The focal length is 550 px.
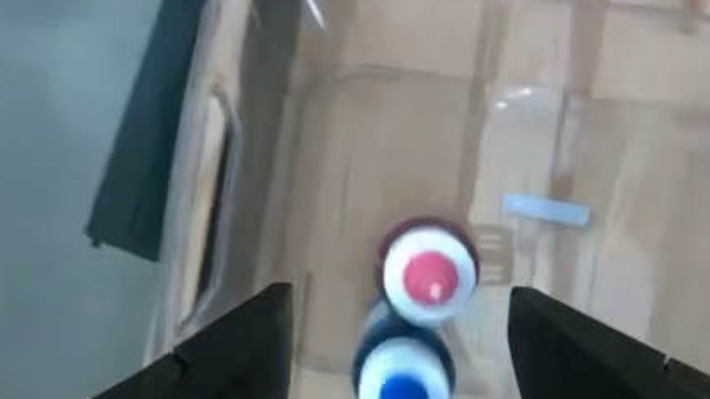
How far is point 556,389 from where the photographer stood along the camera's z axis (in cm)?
8.6

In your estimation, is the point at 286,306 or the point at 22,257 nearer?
the point at 286,306

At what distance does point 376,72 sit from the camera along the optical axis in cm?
26.4

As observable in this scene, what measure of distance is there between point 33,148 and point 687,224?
320 millimetres

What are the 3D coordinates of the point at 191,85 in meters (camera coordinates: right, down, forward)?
(-0.080, -0.055, 0.270)

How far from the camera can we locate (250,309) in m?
0.09

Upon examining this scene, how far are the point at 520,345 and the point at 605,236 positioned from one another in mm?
177

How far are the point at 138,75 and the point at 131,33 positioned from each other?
2.1 centimetres

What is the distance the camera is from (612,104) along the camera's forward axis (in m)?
0.25

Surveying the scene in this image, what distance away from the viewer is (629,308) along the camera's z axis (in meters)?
0.25

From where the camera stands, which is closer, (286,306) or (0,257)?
(286,306)

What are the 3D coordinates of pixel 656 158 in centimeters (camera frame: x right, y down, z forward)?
(13.9, -1.9, 25.2)

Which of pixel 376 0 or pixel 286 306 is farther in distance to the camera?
pixel 376 0

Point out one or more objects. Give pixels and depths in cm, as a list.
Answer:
- blue-tipped bottle (400,384): 15.5 cm
- red-tipped bottle (428,275): 16.0 cm

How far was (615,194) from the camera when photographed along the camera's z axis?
253mm

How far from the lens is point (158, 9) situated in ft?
0.90

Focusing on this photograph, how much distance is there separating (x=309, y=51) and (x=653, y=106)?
162mm

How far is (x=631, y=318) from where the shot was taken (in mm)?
253
